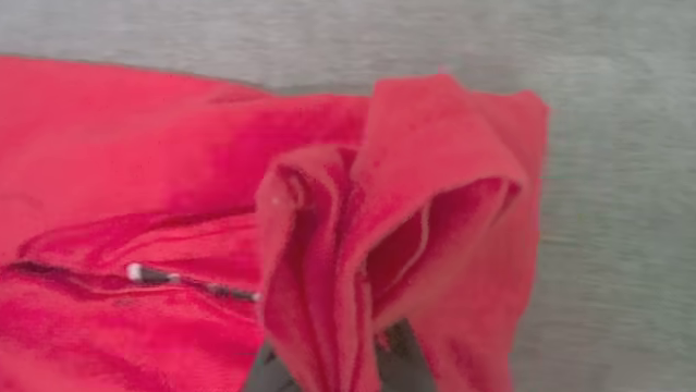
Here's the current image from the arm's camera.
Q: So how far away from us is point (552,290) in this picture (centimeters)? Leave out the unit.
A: 15.8
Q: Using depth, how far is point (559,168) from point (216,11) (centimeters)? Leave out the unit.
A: 12.7
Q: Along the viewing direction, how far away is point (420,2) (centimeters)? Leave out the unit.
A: 17.2
